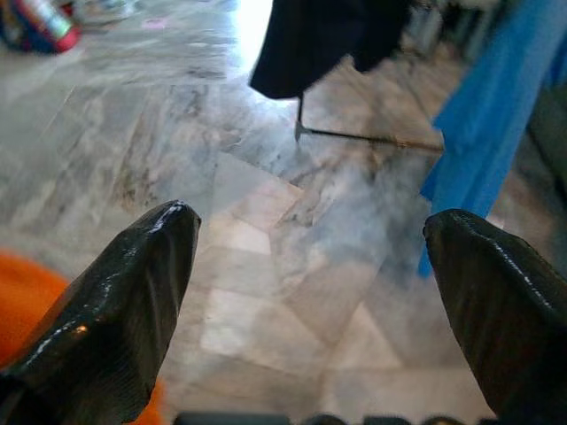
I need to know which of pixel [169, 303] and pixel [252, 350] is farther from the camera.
pixel [252, 350]
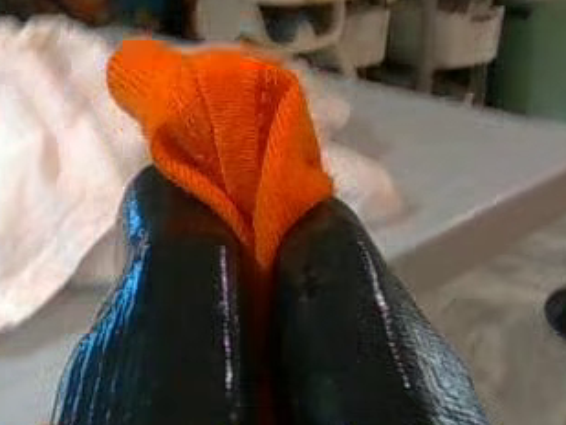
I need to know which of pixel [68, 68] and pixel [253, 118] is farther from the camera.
pixel [68, 68]
